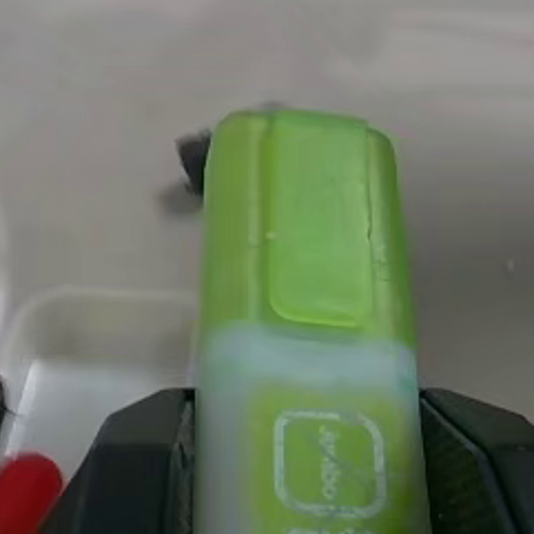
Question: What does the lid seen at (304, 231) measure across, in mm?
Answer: 24 mm

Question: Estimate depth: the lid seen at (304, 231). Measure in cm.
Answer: 10.3 cm

